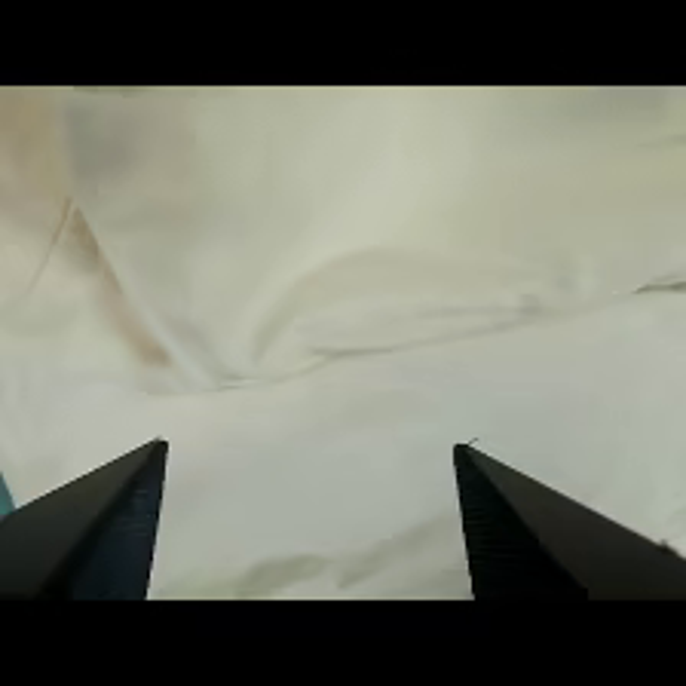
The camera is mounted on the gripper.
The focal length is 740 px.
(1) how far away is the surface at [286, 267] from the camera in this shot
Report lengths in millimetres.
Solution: 224
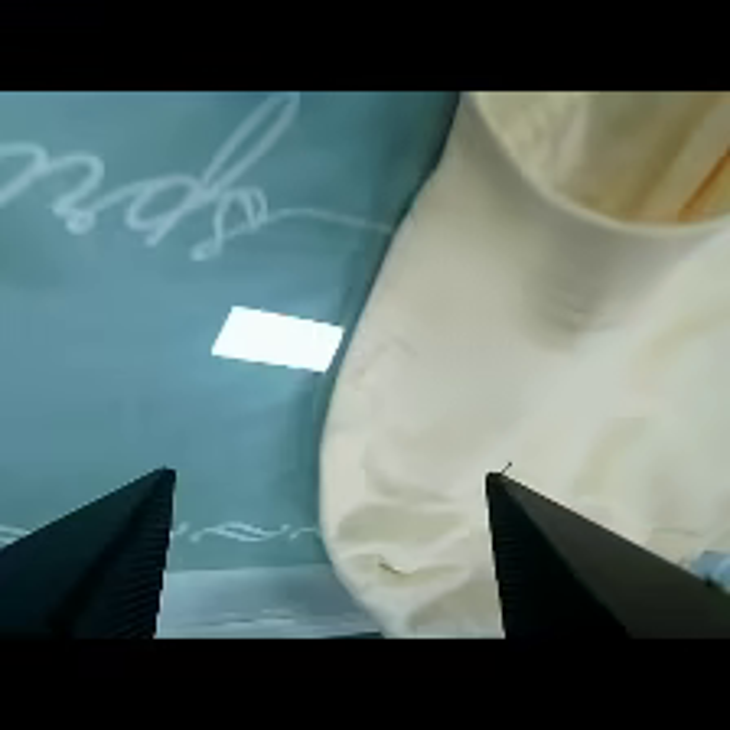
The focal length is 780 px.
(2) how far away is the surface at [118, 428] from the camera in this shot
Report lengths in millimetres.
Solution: 210
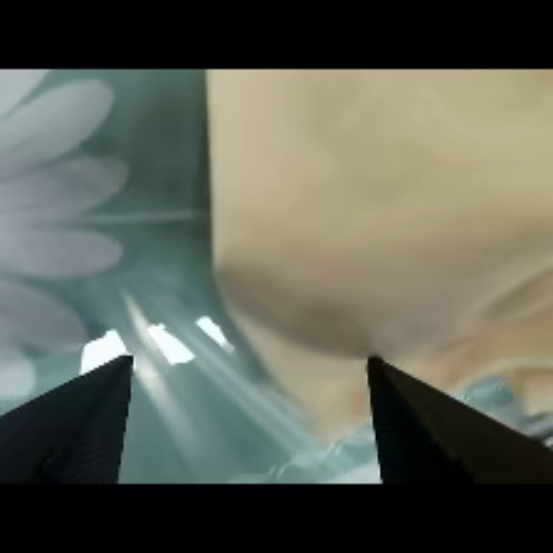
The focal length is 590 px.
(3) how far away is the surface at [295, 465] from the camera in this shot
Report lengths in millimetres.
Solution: 277
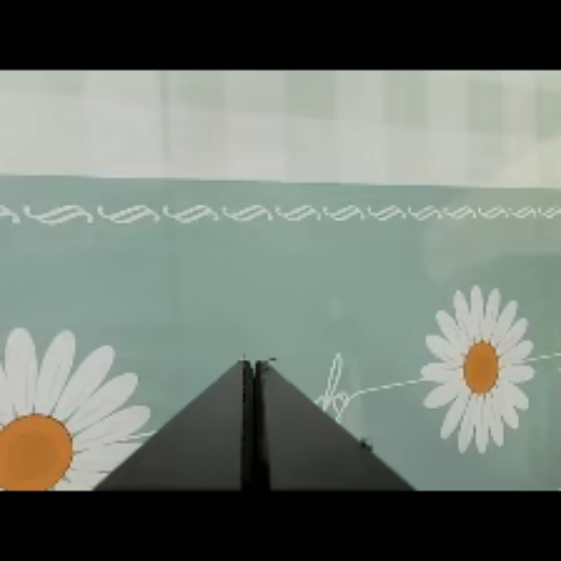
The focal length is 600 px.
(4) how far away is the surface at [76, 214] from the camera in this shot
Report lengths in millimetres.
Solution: 302
